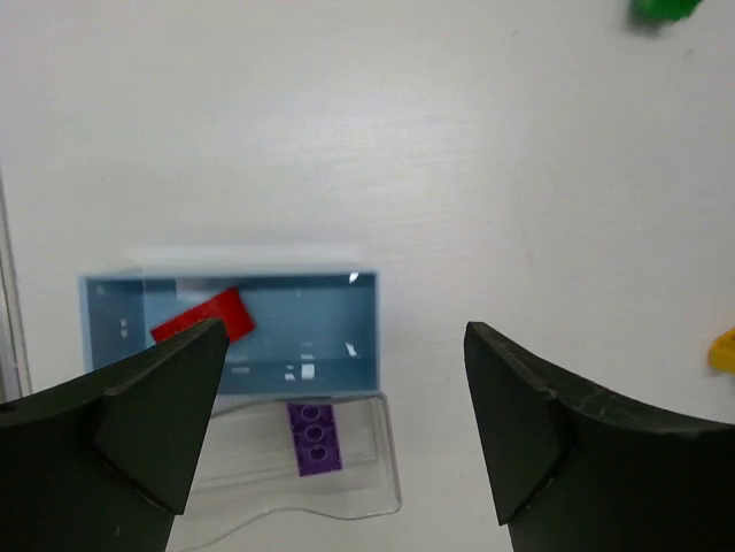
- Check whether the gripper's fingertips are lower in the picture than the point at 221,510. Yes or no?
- no
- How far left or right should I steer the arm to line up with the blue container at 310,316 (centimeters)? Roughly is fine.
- left 3 cm
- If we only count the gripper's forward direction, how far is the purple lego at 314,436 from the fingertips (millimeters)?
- 33 mm
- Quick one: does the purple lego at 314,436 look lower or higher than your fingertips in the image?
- lower
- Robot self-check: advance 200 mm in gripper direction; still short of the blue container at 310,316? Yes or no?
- no
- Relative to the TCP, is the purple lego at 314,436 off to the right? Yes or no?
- no
